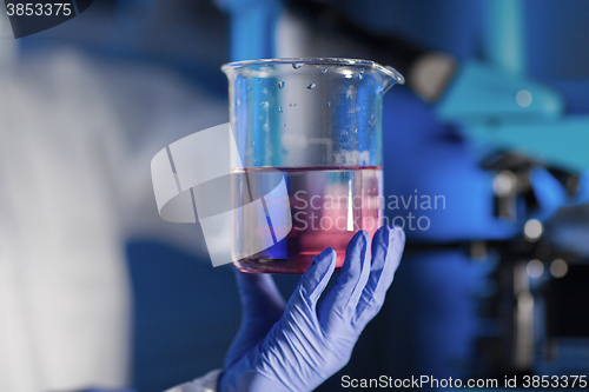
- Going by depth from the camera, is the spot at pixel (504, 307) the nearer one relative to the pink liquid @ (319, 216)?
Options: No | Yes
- No
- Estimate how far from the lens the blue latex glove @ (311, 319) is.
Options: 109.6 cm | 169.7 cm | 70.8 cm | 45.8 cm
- 45.8 cm
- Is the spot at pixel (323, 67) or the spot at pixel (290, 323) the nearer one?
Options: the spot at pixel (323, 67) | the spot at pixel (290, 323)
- the spot at pixel (323, 67)
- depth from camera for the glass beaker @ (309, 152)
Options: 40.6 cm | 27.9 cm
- 40.6 cm
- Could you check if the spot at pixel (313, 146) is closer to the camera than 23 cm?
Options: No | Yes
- No
